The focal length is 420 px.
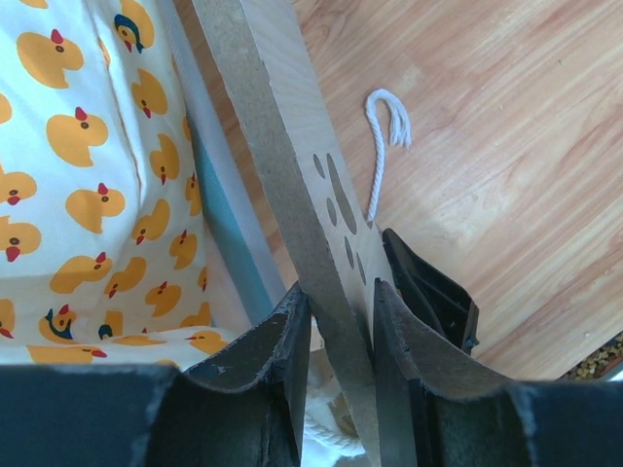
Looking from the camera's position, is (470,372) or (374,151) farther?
(374,151)

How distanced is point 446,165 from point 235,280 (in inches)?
7.85

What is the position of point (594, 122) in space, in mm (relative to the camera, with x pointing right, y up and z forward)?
(228, 90, 319)

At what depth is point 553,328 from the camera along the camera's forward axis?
1.172ft

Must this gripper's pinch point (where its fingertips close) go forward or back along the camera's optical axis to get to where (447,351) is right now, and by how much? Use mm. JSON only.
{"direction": "back", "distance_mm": 66}

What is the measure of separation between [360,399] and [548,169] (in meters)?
0.28

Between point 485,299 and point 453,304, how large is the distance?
0.294ft

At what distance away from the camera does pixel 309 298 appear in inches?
4.92

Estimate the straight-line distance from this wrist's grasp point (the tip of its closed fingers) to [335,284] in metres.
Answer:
0.02

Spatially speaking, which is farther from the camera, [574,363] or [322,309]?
[574,363]

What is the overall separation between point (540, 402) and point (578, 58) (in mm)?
368

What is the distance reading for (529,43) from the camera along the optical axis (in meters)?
0.31

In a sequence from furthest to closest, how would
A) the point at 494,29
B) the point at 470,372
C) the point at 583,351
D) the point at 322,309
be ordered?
1. the point at 583,351
2. the point at 494,29
3. the point at 322,309
4. the point at 470,372

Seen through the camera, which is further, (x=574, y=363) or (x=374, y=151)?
(x=574, y=363)

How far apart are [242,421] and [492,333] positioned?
360 millimetres

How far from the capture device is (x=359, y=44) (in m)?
0.32

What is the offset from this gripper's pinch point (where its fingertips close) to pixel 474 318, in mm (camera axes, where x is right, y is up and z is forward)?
(105, -42, 143)

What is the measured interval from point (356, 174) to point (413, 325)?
248 millimetres

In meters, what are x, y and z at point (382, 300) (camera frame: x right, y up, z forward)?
(0.020, -0.019, 0.117)

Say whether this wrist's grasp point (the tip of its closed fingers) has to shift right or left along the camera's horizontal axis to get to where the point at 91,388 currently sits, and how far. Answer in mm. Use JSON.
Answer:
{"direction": "left", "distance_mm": 29}

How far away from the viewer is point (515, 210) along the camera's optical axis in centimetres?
33.7

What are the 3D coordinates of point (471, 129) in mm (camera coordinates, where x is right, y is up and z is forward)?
(128, 82, 325)

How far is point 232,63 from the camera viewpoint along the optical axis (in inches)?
4.26

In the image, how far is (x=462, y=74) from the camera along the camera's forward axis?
0.32m

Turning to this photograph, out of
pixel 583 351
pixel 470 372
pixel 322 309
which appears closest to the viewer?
pixel 470 372

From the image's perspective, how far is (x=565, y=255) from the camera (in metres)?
0.34

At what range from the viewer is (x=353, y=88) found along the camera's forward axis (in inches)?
12.70
